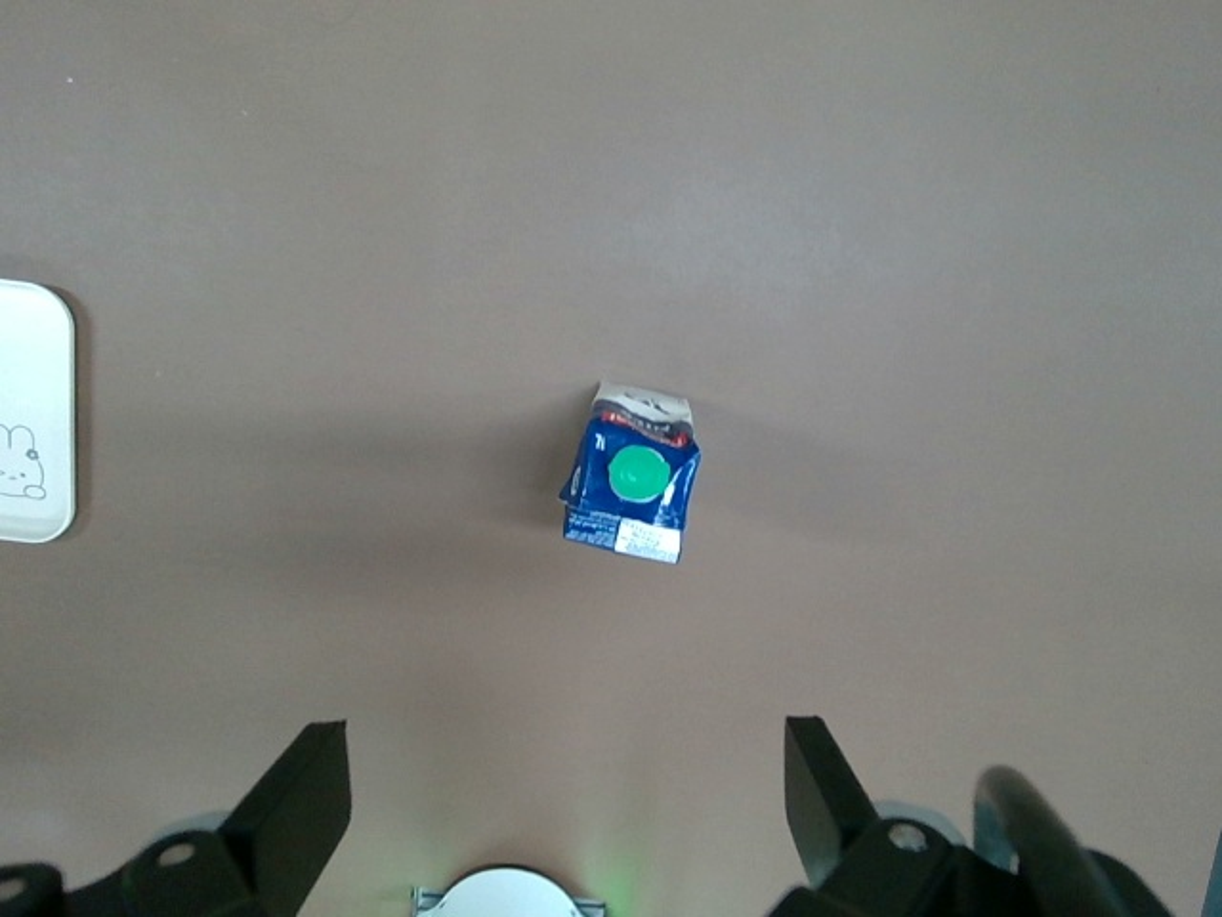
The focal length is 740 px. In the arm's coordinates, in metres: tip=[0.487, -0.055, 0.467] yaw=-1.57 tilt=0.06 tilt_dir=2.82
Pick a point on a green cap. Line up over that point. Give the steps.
Green cap: at (638, 469)
Going straight down, the gripper lands at: (602, 480)
Offset right in the picture ≈ 0.021 m
Offset up in the picture ≈ 0.007 m
Picture right, in the arm's axes = (cos(yaw), sin(yaw)) = (cos(-1.57), sin(-1.57)) = (0.001, -1.000)
Picture up, in the arm's axes = (-sin(yaw), cos(yaw)) = (1.000, 0.001)
Move = offset right × picture right + offset up × picture up = 0.021 × (0.001, -1.000) + 0.007 × (1.000, 0.001) = (0.007, -0.021) m
Goal = tip + move = (0.487, -0.055) + (0.007, -0.021) = (0.494, -0.076) m
Distance to move = √(0.007² + (-0.021)²) = 0.022 m
Lined up already (within 0.02 m)? 0.022 ≥ 0.02, so no
